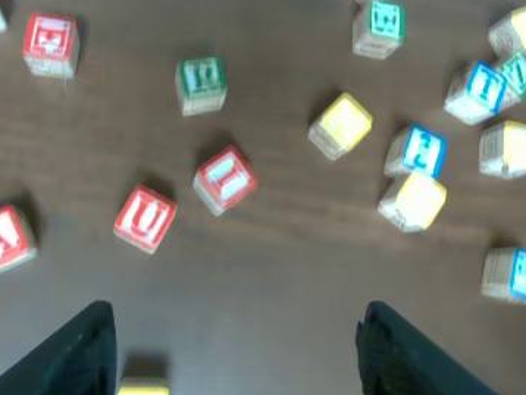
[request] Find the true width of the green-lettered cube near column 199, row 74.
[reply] about 34mm
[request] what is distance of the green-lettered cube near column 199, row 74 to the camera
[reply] about 332mm
